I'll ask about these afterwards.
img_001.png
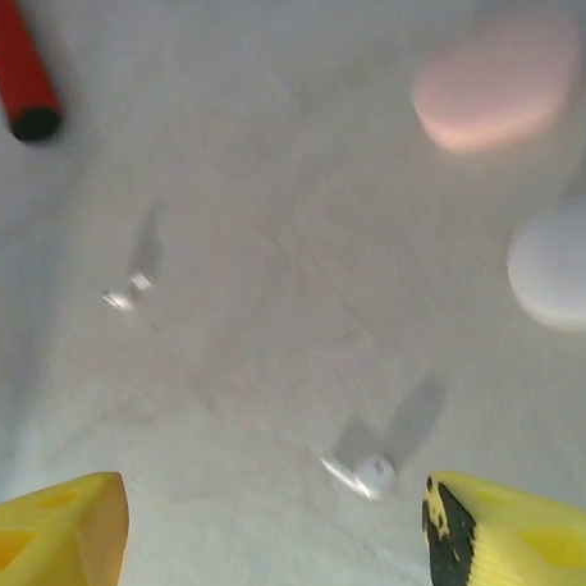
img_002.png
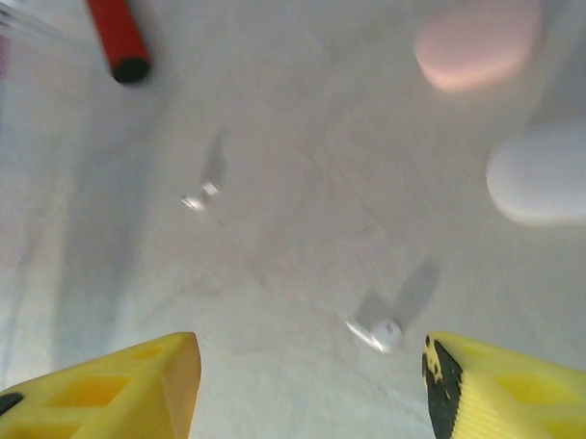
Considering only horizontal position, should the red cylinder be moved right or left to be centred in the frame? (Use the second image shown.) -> right
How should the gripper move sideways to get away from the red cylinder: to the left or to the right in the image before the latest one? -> right
